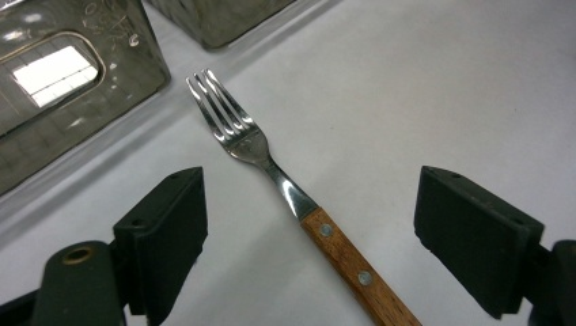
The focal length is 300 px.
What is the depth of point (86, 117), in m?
0.16
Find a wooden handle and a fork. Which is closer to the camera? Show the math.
Wooden handle: pixel (386, 309), depth ≈ 12.5 cm
Fork: pixel (237, 132), depth ≈ 17.2 cm
Comparison: 12.5 < 17.2
Closer to the camera: wooden handle
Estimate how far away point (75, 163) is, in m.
0.16
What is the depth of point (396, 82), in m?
0.20
